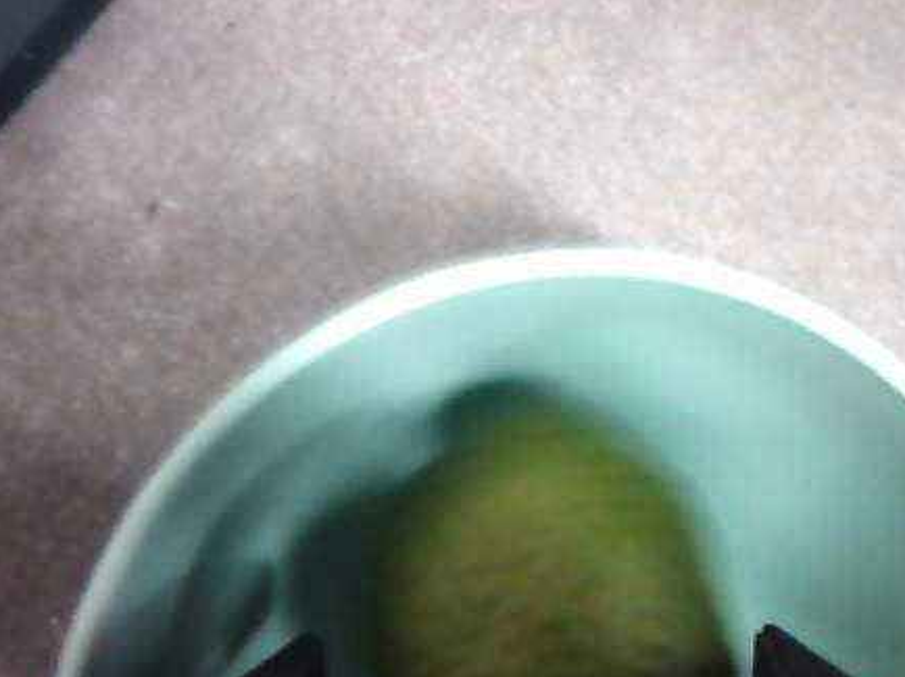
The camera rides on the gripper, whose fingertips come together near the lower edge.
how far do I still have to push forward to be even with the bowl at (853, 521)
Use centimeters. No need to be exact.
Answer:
2 centimeters.
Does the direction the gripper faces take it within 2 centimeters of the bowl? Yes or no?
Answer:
No.
